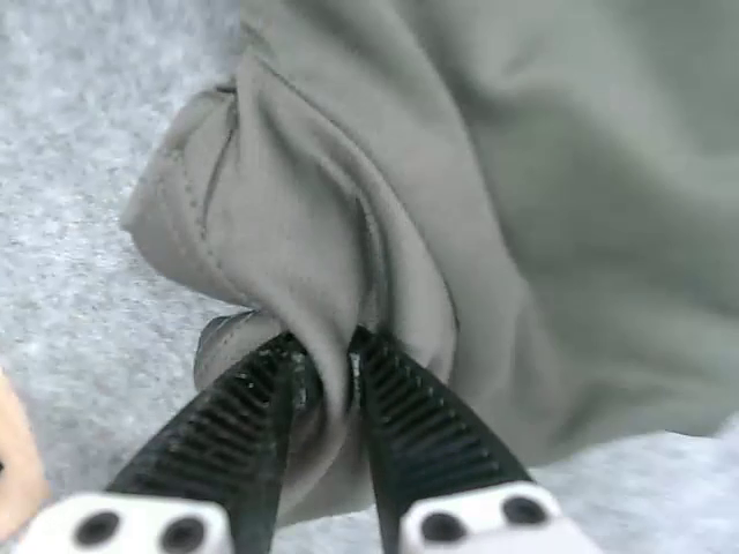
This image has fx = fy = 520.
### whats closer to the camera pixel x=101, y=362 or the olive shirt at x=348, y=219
olive shirt at x=348, y=219

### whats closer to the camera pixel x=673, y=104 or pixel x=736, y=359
pixel x=673, y=104

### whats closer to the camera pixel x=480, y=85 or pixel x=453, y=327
pixel x=480, y=85

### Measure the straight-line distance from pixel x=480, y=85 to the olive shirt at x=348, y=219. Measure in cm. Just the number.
4.6

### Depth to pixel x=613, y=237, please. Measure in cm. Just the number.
14.4

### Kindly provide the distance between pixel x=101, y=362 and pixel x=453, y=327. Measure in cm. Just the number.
10.7

